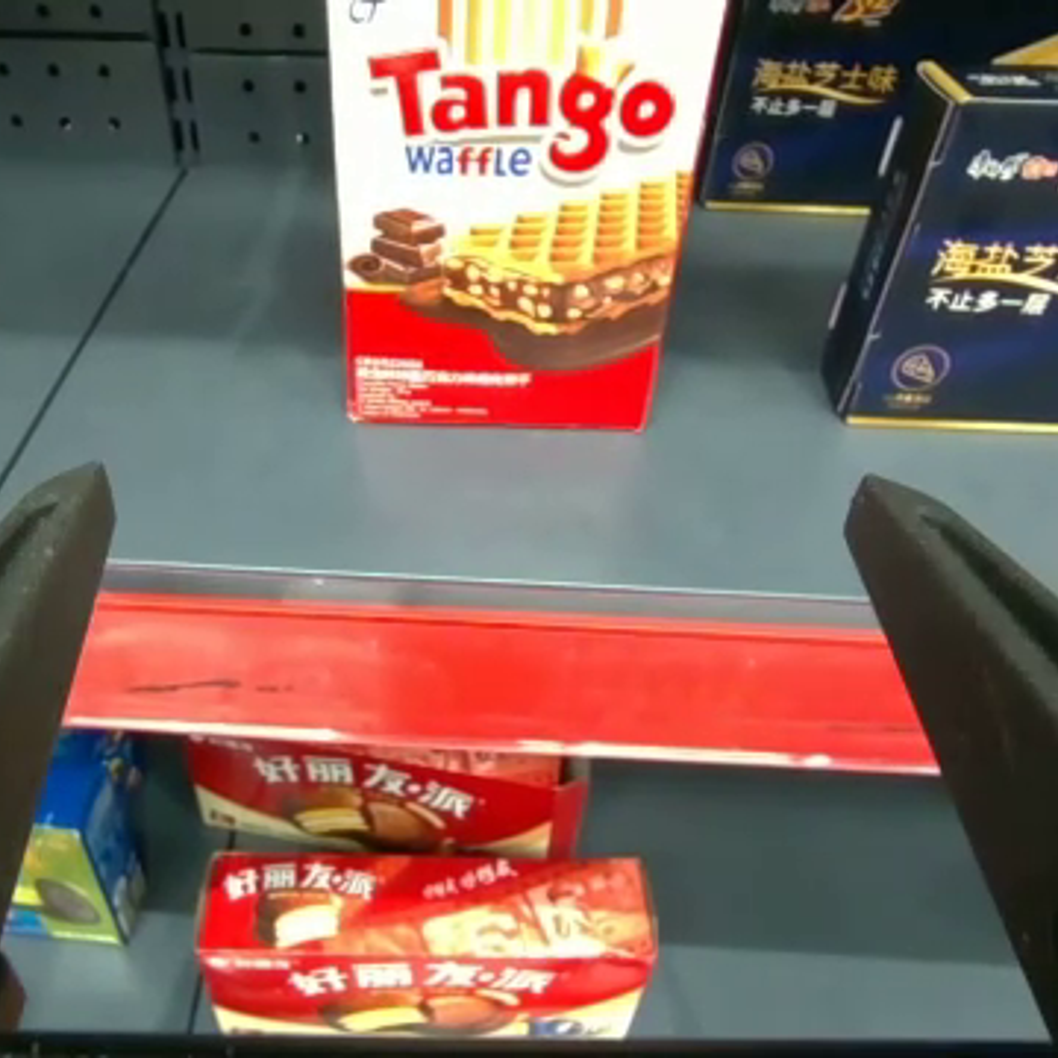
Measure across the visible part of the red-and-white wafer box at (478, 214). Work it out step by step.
Real size ≈ 10.1 cm
Endpoints: (339, 214), (689, 214)
Apparent size = 689 - 339 = 350 px
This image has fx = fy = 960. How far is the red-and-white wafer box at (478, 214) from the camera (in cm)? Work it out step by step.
Depth = focal length · real size / apparent size = 960 · 10.1 / 350 = 27.7 cm
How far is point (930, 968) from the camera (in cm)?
61.5
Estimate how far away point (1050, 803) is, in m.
0.085
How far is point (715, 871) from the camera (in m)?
0.655
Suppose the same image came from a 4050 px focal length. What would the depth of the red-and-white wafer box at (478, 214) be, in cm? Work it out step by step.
Depth = focal length · real size / apparent size = 4050 · 10.1 / 350 = 116.9 cm
